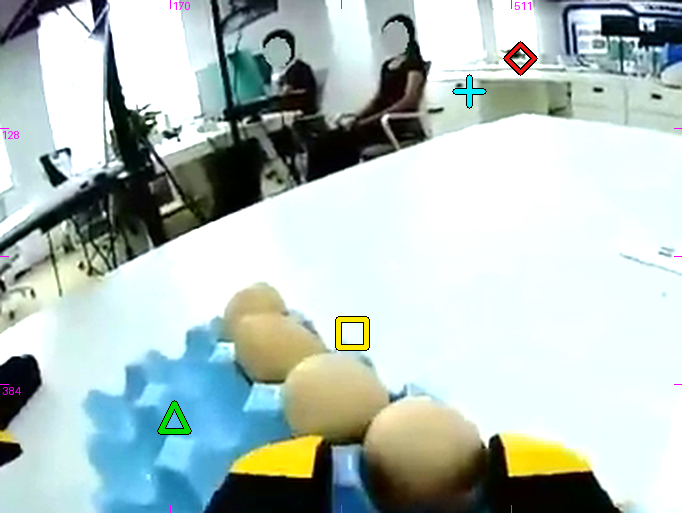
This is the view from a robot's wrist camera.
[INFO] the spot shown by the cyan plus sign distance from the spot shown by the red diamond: 135.0 inches.
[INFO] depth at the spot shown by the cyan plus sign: 109.7 inches.
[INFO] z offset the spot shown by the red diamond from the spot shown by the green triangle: 194.1 inches.
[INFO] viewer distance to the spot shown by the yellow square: 9.9 inches.
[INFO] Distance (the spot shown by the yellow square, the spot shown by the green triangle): 5.0 inches.
